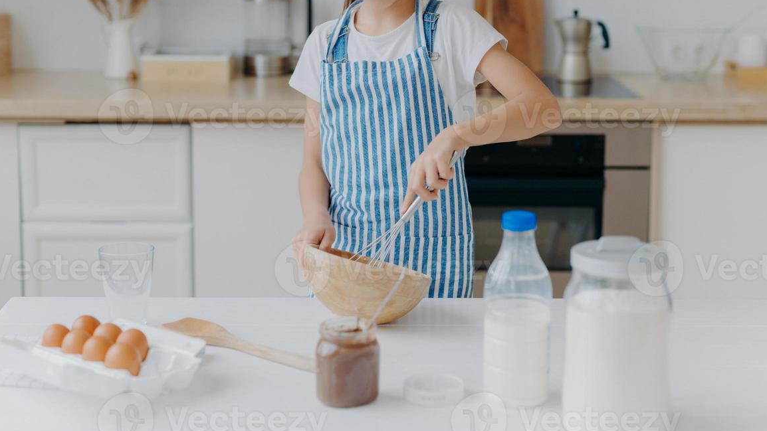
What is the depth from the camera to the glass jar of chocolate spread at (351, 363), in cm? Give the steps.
Edges: (346, 318), (346, 408)
Physical size parallel to the image plane ≈ 9.2 cm
Size in pixels = 408 - 318 = 90 px
Focal length ≈ 1040 px
Depth = focal length · physical size / size in pixels = 1040 · 9.2 / 90 = 106.3 cm
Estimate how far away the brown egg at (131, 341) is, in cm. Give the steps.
Edges: (120, 333), (148, 354)
Physical size parallel to the image plane ≈ 3.7 cm
Size in pixels = √((148 - 120)² + (354 - 333)²) = 35 px
Depth = focal length · physical size / size in pixels = 1040 · 3.7 / 35 = 109.9 cm
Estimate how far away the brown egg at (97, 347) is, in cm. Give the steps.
Edges: (102, 336), (90, 361)
Physical size parallel to the image plane ≈ 2.9 cm
Size in pixels = √((102 - 90)² + (361 - 336)²) = 28 px
Depth = focal length · physical size / size in pixels = 1040 · 2.9 / 28 = 107.7 cm
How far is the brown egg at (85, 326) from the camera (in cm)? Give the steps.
Edges: (74, 320), (98, 326)
Physical size parallel to the image plane ≈ 2.7 cm
Size in pixels = √((98 - 74)² + (326 - 320)²) = 25 px
Depth = focal length · physical size / size in pixels = 1040 · 2.7 / 25 = 112.3 cm
